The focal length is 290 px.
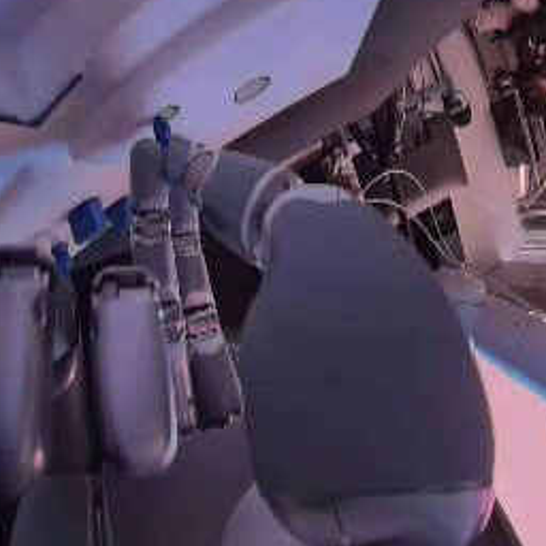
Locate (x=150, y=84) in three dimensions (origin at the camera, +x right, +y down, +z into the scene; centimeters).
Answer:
(-4.6, -5.7, 9.3)

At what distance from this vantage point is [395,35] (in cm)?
19.2

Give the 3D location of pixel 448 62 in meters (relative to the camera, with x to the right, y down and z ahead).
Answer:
(1.701, -1.557, 2.164)

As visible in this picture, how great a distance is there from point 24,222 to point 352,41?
22.6 cm

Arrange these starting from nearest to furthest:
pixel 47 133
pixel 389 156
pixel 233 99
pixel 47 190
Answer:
1. pixel 47 133
2. pixel 47 190
3. pixel 233 99
4. pixel 389 156

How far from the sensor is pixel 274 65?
0.143 meters

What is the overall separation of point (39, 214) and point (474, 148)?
3223 mm

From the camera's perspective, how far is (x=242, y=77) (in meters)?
0.135

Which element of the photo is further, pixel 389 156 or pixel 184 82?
pixel 389 156

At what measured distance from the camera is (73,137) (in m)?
0.092

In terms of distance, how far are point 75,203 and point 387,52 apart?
0.275 metres

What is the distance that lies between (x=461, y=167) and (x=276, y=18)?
1.554 metres

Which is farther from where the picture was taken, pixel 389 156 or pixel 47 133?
pixel 389 156

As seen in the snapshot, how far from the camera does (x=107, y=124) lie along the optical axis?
0.100 m

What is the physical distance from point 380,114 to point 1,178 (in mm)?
731

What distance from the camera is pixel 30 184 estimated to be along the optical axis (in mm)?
97

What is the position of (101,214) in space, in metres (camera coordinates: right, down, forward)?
(-0.105, -0.028, 0.154)

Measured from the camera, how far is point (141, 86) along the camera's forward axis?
0.298 feet

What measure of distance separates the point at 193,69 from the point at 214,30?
0.019m

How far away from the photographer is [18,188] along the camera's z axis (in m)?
0.092

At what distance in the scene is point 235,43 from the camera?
0.103 meters

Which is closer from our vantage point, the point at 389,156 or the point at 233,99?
the point at 233,99

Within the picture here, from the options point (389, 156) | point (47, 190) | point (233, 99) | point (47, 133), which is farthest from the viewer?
point (389, 156)
